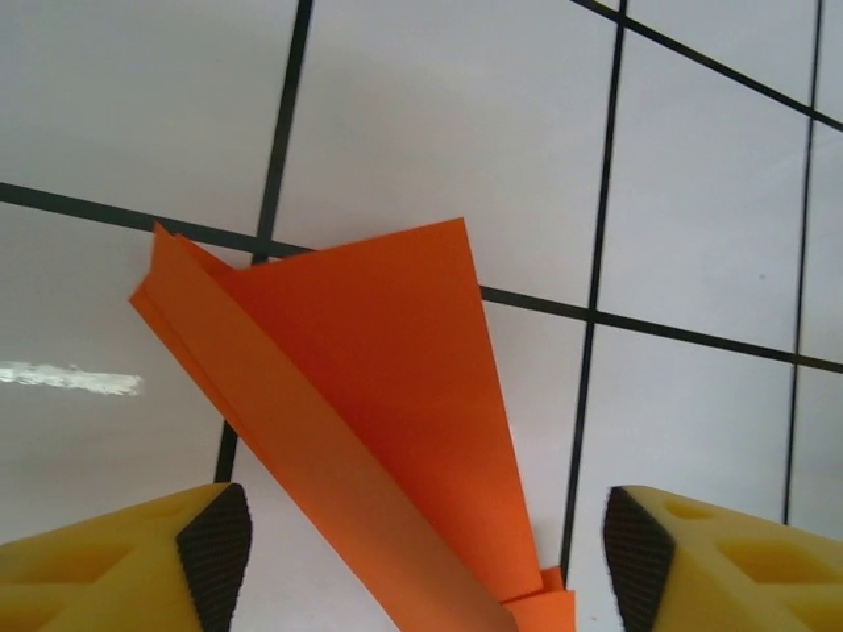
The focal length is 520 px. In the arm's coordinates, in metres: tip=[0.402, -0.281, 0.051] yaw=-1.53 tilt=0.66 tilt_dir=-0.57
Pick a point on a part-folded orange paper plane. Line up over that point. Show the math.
Part-folded orange paper plane: at (344, 358)
Going straight down, the gripper lands at: (357, 463)
Error right in the picture ≈ -0.006 m
Error up in the picture ≈ 0.026 m
Picture right, in the arm's axes = (cos(yaw), sin(yaw)) = (cos(-1.53), sin(-1.53)) = (0.041, -0.999)
Picture up, in the arm's axes = (-sin(yaw), cos(yaw)) = (0.999, 0.041)
Move = error right * picture right + error up * picture up = -0.006 * (0.041, -0.999) + 0.026 * (0.999, 0.041) = (0.026, 0.007) m
New position = tip + move = (0.402, -0.281) + (0.026, 0.007) = (0.428, -0.274) m
Distance to move = sqrt(0.026^2 + 0.007^2) = 0.027 m
Lined up before moving (within 0.02 m)? 0.027 >= 0.02, so no
